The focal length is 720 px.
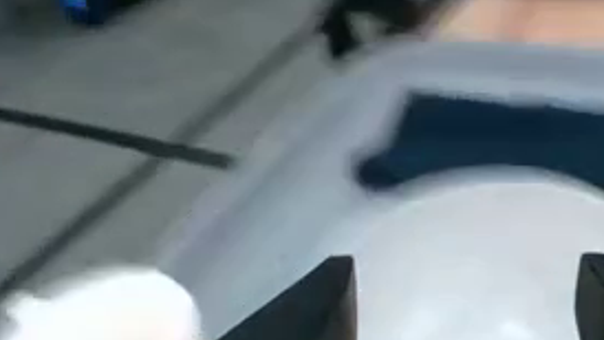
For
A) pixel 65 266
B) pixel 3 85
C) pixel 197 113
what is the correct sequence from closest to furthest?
1. pixel 65 266
2. pixel 197 113
3. pixel 3 85

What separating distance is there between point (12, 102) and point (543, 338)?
2.810 meters

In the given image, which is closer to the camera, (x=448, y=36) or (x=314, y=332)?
(x=314, y=332)

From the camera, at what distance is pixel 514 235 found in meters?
0.326

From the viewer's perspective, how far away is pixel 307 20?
9.213 feet

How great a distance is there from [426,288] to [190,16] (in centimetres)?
294.5

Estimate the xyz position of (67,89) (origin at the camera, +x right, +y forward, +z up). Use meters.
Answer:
(-0.862, 2.826, 0.302)

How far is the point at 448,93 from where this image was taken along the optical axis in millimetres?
551

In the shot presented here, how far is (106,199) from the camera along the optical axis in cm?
211.7

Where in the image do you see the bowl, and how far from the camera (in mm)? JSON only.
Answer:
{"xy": [494, 310], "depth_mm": 332}

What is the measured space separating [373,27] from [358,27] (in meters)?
0.015

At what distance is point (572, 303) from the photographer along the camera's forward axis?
311mm

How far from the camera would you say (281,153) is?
1.687 ft

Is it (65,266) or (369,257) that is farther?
(65,266)

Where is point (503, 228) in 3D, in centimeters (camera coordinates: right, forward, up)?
(9.5, 32.8, -2.8)

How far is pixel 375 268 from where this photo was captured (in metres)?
0.322

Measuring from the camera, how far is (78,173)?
2.283m

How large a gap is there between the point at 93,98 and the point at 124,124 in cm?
29.4
